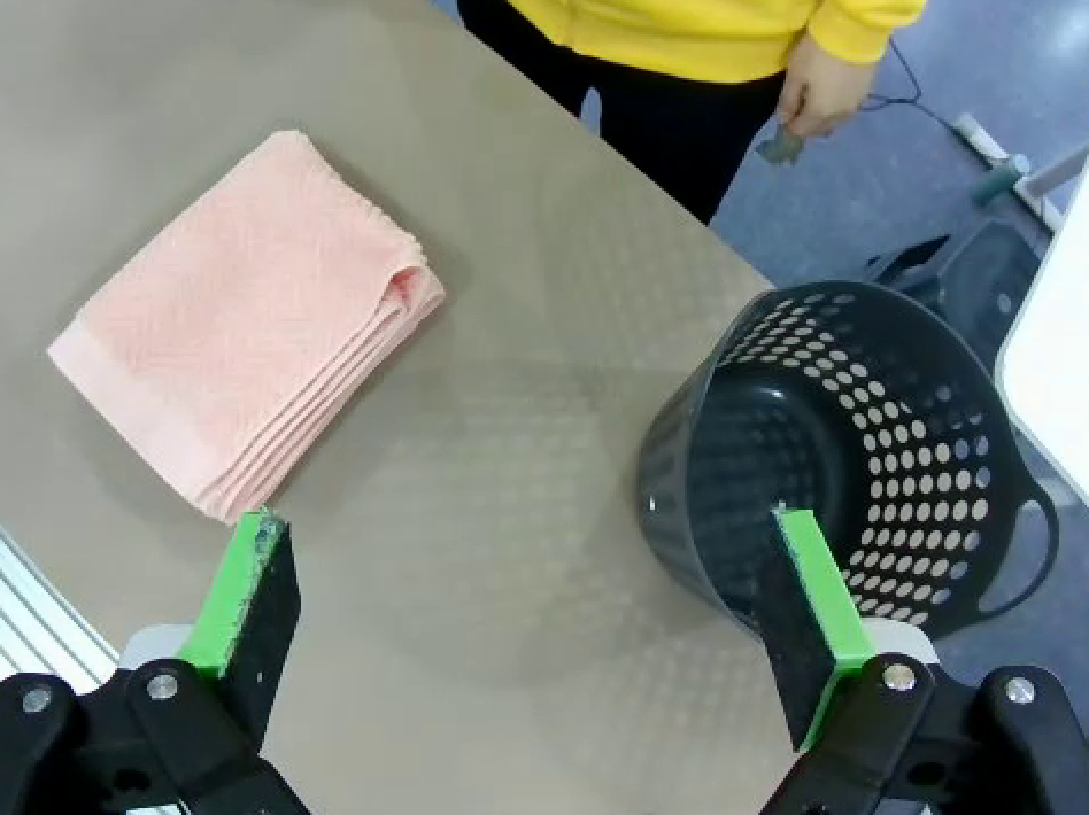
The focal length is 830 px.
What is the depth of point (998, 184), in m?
1.730
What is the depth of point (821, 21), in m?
0.670
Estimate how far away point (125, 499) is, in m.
0.611
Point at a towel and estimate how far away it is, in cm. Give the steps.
Location: (221, 352)
Edges: (133, 444), (374, 204)
Apparent size = sqrt((374 - 133)^2 + (444 - 204)^2) = 340 px
Actual size ≈ 25.4 cm
Depth = focal length * actual size / apparent size = 830 * 25.4 / 340 = 62.0 cm
